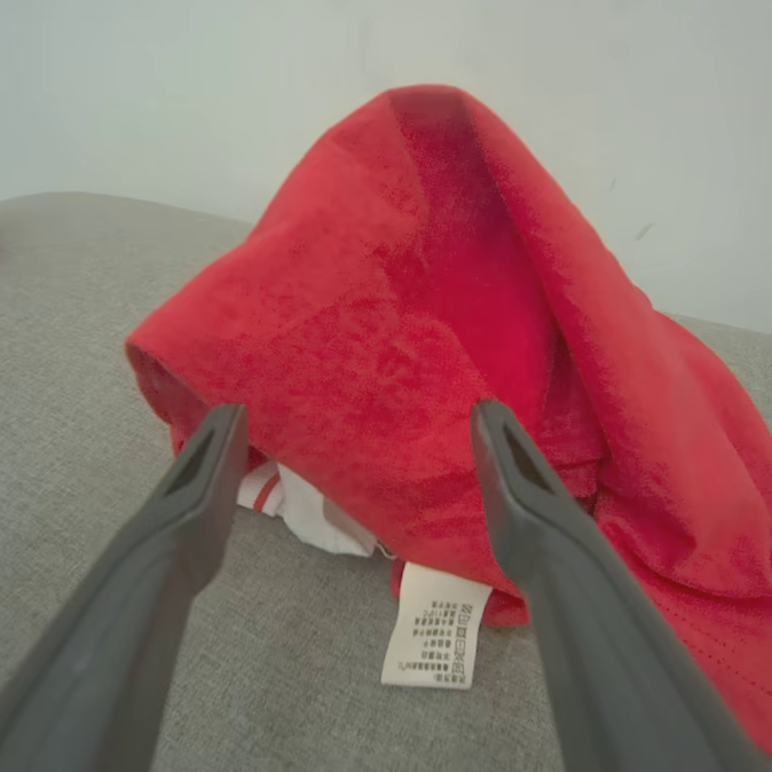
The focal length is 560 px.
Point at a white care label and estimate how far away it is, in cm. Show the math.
Pixel: (434, 623)
Endpoints: (425, 686), (448, 574)
Span in the image = √((448 - 425)² + (686 - 574)²) = 114 px
Physical span ≈ 3.2 cm
Depth = focal length · physical span / span in the image = 560 · 3.2 / 114 = 15.7 cm
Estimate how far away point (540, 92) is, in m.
0.458
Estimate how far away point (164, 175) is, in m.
0.681
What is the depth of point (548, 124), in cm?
46.8
